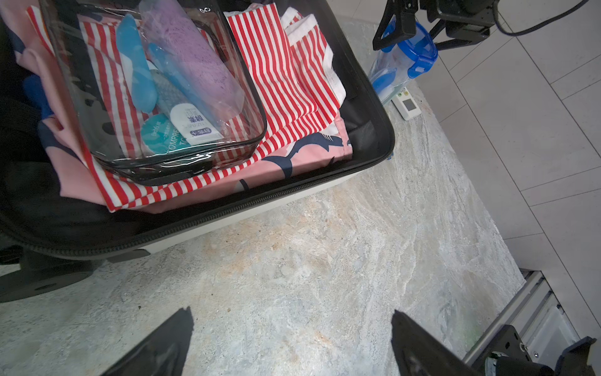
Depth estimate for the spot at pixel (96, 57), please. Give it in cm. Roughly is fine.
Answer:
around 18 centimetres
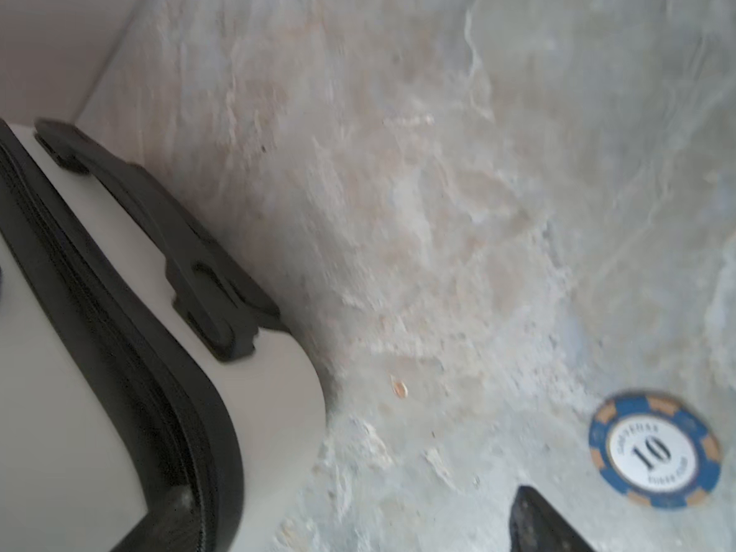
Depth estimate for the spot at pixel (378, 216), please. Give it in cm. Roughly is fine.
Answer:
around 22 centimetres
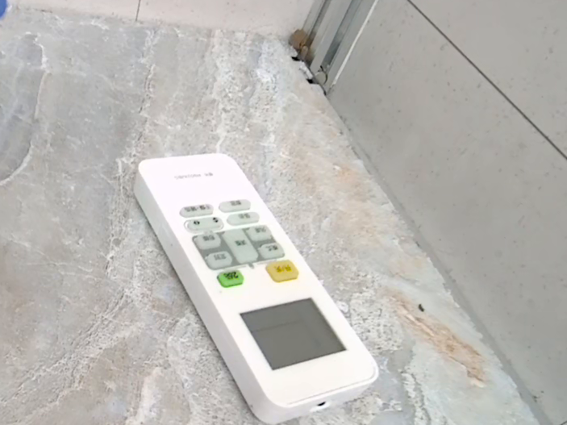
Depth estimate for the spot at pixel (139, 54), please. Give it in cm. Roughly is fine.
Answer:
around 37 centimetres
